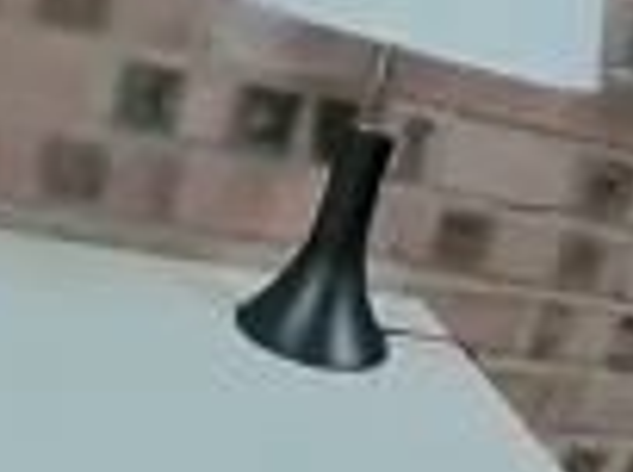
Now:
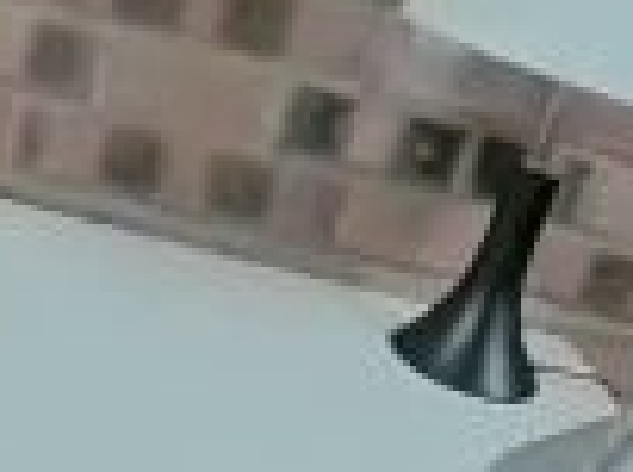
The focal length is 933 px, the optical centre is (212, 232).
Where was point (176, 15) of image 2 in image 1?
out of view
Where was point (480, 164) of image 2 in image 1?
[318, 128]
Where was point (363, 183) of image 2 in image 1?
[199, 155]
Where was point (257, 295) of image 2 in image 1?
[94, 280]
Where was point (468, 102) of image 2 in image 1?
[300, 66]
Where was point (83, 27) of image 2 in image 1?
out of view
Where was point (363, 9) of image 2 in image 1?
out of view
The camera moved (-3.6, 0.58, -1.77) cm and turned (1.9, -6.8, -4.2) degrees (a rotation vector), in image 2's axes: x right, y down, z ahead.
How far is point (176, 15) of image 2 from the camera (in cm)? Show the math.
Same point in image 1: out of view, so can't triangulate
Estimated depth ≈ 63.6 cm
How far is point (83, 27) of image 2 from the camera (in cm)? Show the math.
Same point in image 1: out of view, so can't triangulate
Estimated depth ≈ 63.8 cm
